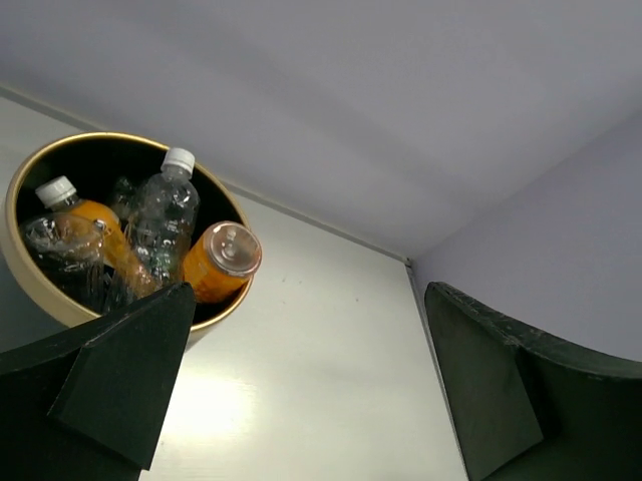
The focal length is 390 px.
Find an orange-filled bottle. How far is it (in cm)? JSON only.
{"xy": [224, 260], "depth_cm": 36.2}
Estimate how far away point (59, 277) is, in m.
0.316
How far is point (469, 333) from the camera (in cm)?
10.7
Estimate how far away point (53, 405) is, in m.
0.074
